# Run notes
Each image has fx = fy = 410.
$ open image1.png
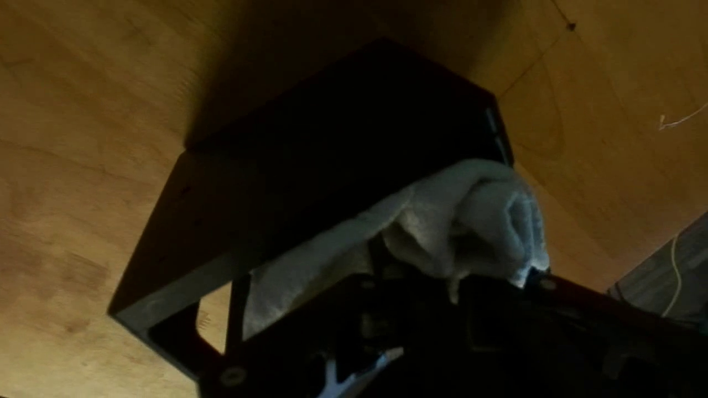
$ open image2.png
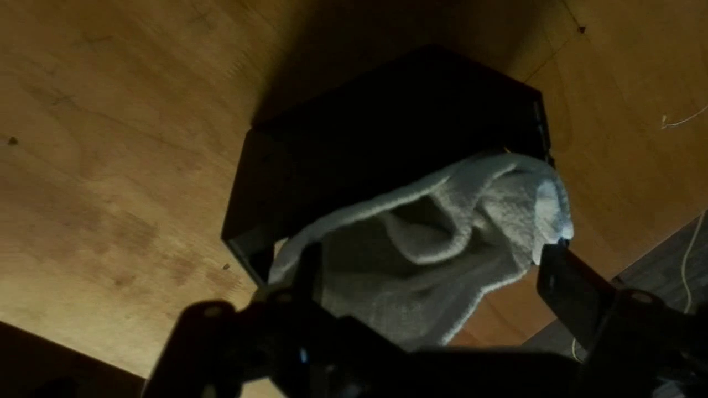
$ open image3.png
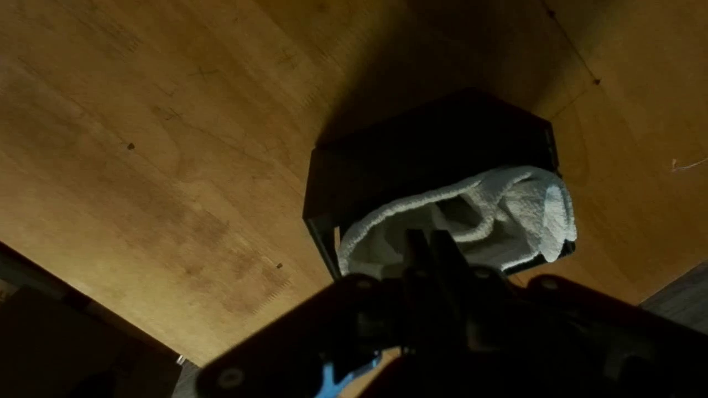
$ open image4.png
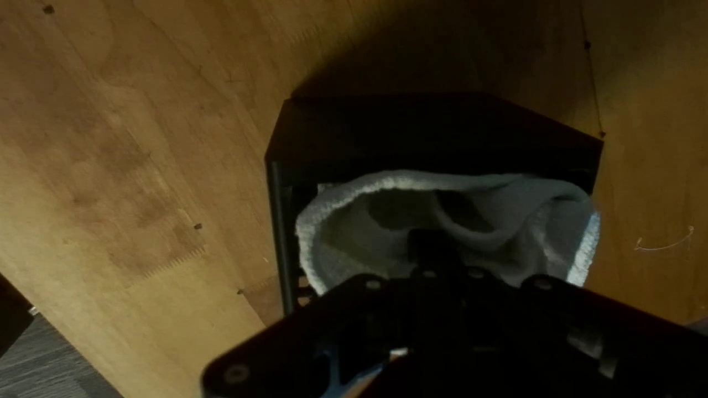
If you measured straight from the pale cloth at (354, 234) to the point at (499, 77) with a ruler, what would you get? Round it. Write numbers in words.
Eighteen centimetres

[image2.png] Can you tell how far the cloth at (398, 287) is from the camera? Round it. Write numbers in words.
Seventeen centimetres

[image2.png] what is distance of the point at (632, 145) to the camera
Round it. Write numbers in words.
Thirty-three centimetres

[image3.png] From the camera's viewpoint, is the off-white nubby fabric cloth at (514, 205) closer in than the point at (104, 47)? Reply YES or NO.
YES

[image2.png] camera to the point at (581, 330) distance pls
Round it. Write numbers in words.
Thirteen centimetres

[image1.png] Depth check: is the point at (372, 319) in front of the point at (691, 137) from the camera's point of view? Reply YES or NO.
YES

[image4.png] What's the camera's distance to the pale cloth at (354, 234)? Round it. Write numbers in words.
Sixteen centimetres

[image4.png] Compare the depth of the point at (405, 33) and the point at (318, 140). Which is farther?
The point at (405, 33)

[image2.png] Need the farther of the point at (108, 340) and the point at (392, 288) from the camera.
The point at (108, 340)

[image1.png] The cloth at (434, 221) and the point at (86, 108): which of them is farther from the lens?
The point at (86, 108)

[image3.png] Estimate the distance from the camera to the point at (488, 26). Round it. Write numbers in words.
Thirty-one centimetres

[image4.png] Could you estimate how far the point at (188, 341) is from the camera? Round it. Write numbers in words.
Thirty-four centimetres

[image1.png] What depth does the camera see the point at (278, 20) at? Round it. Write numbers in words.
Twenty-two centimetres

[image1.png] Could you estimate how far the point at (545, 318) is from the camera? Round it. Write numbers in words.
Ten centimetres

